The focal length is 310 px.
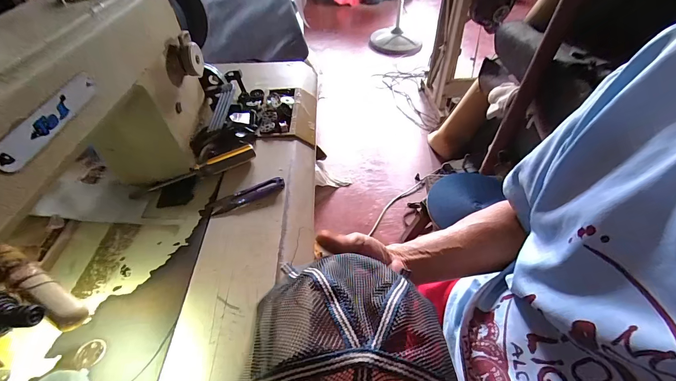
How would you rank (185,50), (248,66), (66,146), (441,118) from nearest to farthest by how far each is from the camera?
(66,146) < (185,50) < (248,66) < (441,118)

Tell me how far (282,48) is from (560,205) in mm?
1347

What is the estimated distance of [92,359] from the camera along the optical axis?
281mm

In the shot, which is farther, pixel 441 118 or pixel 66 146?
pixel 441 118

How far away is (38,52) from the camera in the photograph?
0.23 m

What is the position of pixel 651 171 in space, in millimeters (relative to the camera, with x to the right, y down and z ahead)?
(214, -13, 210)

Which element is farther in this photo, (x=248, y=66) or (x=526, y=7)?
(x=526, y=7)

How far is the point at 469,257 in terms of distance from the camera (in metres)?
0.39

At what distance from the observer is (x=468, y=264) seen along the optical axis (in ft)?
1.27

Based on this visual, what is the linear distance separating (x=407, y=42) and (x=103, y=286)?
8.619 ft

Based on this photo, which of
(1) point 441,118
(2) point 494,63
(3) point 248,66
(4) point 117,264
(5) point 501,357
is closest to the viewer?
(5) point 501,357

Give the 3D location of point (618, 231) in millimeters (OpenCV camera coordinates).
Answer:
(201, 29, 221)

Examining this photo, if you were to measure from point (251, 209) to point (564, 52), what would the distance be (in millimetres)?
819

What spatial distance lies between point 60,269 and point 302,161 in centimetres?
31.7

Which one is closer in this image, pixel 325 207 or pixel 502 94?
pixel 502 94

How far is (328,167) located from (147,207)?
1163mm

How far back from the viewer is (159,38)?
36.8cm

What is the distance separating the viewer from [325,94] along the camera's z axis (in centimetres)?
199.7

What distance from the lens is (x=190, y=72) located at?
40.5 cm

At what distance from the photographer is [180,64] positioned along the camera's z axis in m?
0.41

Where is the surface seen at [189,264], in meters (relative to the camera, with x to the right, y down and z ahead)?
(-0.166, 0.083, 0.345)

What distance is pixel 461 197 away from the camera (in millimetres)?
776

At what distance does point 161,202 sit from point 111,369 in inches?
7.74
